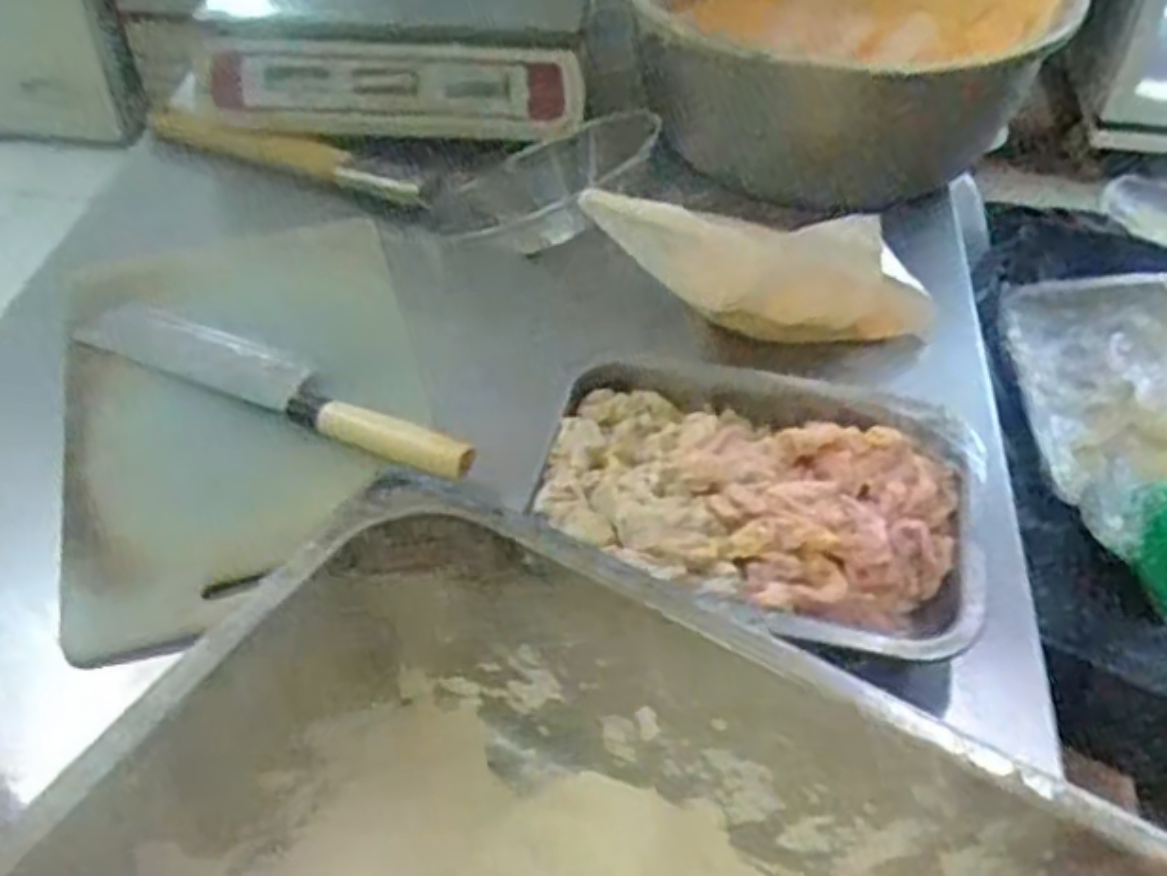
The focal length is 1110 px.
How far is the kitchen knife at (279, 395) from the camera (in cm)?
75.3
